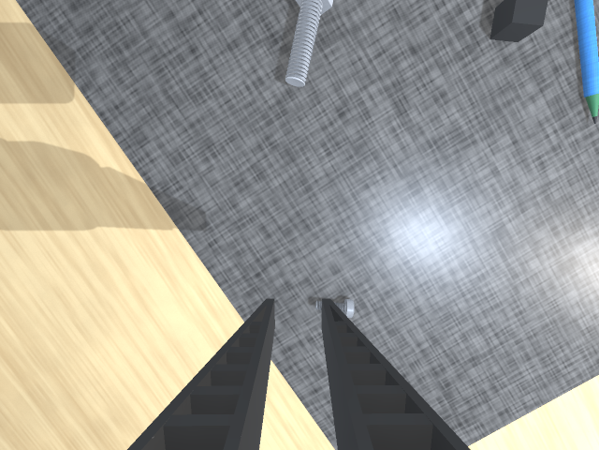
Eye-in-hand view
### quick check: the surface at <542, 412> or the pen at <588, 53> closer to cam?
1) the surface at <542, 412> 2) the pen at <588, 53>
2

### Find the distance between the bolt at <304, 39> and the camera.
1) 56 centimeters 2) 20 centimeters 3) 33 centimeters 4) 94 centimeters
2

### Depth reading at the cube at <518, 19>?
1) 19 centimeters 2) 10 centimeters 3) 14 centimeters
1

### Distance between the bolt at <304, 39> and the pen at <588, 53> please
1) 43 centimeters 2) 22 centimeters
2

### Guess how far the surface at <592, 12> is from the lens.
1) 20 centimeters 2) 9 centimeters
1

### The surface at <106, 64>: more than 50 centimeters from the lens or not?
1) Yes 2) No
2

